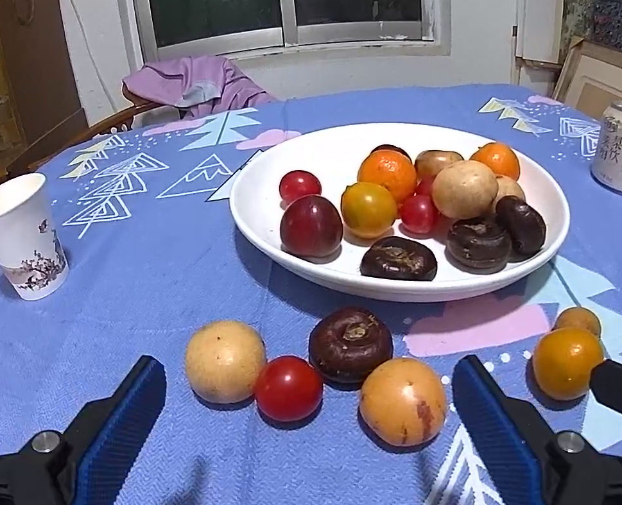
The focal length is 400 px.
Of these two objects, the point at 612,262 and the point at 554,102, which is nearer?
the point at 612,262

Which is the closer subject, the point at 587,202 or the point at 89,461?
the point at 89,461

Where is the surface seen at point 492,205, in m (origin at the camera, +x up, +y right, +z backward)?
(0.031, 0.116, -0.234)

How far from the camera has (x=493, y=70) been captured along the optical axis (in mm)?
1316

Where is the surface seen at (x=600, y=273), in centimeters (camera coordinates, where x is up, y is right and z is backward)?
(-1.4, 21.1, -23.2)

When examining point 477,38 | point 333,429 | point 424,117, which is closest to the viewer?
point 333,429

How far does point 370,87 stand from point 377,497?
1410 mm

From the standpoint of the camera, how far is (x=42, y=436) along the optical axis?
66 millimetres

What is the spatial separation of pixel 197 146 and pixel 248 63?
968mm

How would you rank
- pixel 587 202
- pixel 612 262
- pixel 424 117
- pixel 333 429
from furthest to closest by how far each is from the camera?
pixel 424 117 > pixel 587 202 > pixel 612 262 > pixel 333 429

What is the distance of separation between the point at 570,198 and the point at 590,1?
152.9cm

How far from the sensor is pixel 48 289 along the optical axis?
26.1cm

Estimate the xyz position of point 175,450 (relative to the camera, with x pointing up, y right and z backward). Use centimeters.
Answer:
(-9.4, -6.4, -16.2)

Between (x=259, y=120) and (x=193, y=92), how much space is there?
0.616 metres

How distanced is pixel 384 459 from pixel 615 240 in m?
0.266

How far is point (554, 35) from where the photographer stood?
1186 mm

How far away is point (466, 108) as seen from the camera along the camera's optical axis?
52.6 centimetres

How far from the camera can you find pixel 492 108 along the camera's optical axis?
1.706 ft

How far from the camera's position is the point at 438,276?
239mm

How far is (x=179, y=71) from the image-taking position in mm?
1005

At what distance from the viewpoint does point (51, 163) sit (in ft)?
1.647

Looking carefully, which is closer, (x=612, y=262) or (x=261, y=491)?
(x=261, y=491)

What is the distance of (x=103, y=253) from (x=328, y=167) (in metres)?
0.217
